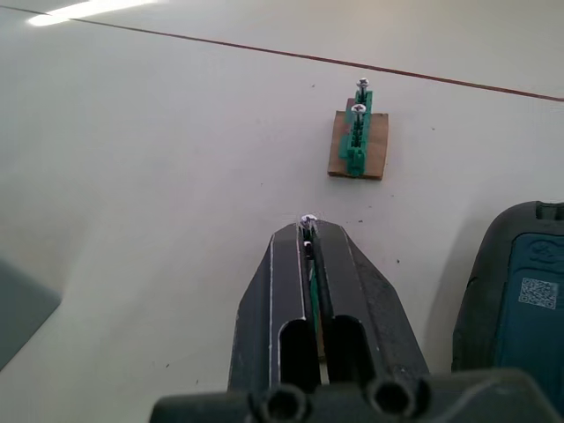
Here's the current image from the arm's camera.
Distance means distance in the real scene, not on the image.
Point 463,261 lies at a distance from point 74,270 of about 15.2 cm.
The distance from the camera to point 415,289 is 12.1 cm.
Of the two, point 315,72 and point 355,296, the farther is point 315,72.
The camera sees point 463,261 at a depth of 12.6 cm.
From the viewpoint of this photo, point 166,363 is 11.5 cm away.
